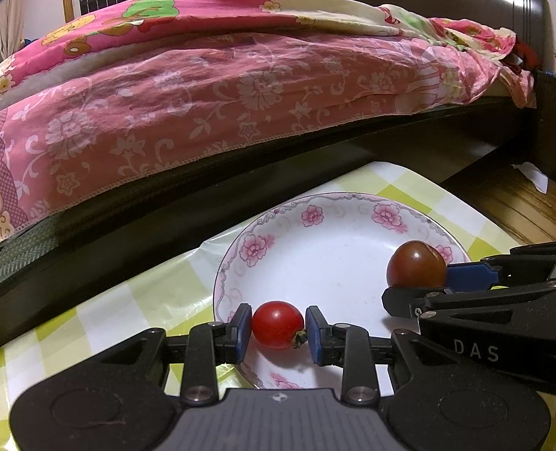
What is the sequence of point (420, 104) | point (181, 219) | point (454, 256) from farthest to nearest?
1. point (420, 104)
2. point (181, 219)
3. point (454, 256)

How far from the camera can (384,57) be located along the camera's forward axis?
0.897 ft

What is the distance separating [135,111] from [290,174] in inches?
6.03

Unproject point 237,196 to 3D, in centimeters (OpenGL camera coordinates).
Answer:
(-3.6, 2.6, -24.4)

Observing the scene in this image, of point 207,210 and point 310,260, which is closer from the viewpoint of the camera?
point 310,260

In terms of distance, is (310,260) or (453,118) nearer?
(310,260)

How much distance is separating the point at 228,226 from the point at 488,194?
2.918 ft

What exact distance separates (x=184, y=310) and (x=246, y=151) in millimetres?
145

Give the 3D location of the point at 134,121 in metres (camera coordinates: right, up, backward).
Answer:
(-0.107, 0.081, -0.177)

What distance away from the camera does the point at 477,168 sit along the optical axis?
32.90 inches

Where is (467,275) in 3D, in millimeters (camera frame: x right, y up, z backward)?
(118, -29, -139)

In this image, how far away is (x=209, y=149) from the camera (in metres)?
0.219

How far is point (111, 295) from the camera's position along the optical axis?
193mm

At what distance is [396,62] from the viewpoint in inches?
11.02

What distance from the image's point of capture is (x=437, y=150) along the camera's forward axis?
40.6 cm

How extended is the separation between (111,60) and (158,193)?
13.3cm

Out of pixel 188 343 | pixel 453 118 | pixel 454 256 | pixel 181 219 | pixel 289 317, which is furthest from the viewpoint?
pixel 453 118

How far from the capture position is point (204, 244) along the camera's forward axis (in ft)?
0.739

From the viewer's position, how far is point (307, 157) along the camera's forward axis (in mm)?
264

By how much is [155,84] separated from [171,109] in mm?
27

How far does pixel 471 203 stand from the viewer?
0.696 metres

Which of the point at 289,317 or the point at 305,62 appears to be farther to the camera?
the point at 305,62

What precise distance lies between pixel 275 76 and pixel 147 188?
5.78 inches
